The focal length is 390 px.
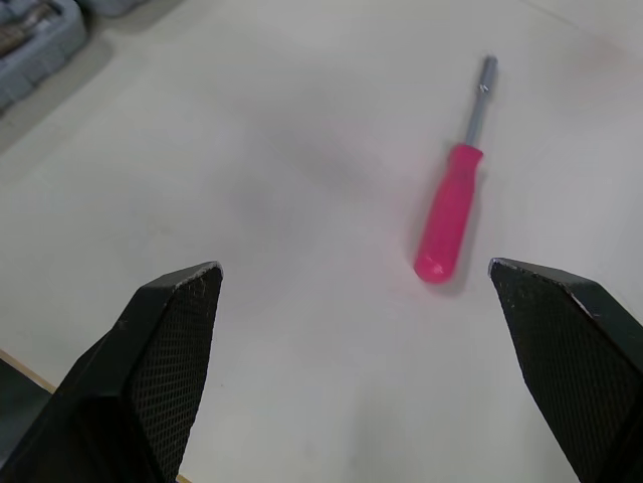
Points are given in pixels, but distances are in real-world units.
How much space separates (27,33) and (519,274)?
30.0 cm

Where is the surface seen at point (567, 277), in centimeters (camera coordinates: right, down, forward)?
(4.9, 0.7, 7.7)

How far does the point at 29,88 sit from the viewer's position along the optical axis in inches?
9.81

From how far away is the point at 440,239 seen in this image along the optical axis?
0.717 feet

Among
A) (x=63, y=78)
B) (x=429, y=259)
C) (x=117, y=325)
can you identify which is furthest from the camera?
(x=63, y=78)

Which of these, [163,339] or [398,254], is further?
[398,254]

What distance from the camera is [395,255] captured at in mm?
231

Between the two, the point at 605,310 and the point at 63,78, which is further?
the point at 63,78

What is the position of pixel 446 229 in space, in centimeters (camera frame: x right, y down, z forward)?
(7.0, -0.8, 22.1)

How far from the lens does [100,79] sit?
26.3 cm

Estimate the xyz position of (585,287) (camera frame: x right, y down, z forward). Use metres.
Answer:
(0.049, 0.008, 0.072)

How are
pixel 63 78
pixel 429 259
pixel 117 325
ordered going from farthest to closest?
pixel 63 78 > pixel 429 259 > pixel 117 325

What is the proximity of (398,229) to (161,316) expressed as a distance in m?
0.188

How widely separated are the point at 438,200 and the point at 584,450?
180mm

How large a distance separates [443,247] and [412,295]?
3.2 cm

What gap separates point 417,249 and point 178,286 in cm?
18.0

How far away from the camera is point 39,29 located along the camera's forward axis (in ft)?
0.791

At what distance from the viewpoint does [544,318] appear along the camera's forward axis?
7.8cm

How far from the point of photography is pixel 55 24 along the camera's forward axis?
0.245m

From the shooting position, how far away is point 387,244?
0.233 meters

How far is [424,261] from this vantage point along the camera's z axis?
8.48 inches

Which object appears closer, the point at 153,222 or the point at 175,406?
the point at 175,406
